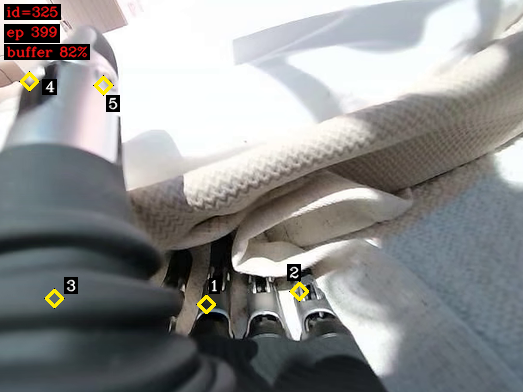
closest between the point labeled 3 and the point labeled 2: point labeled 3
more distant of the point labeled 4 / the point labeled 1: point labeled 1
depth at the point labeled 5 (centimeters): 7.5
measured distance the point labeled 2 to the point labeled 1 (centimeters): 3.6
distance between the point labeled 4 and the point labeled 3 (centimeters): 5.9
